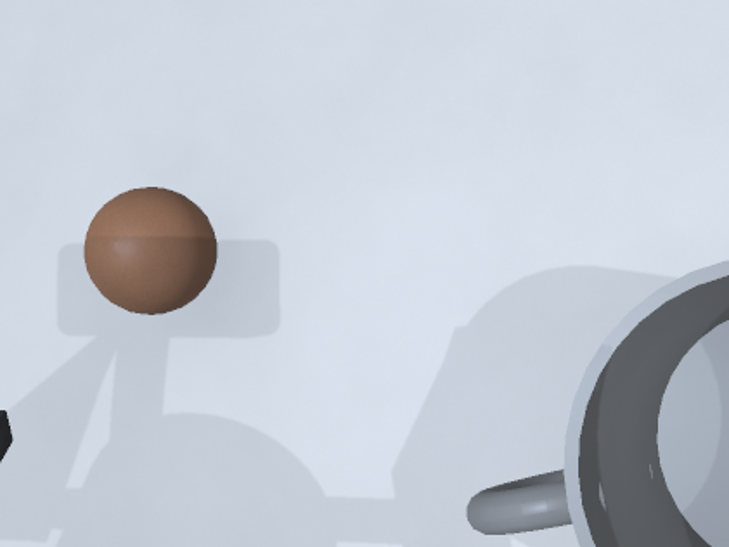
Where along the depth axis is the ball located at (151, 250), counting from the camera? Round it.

around 35 cm

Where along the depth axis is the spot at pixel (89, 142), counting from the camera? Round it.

around 42 cm

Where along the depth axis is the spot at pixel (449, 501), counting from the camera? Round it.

around 35 cm

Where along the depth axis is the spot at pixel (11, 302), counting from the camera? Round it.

around 42 cm

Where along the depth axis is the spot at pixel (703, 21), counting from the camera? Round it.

around 33 cm

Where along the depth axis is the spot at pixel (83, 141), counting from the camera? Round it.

around 42 cm

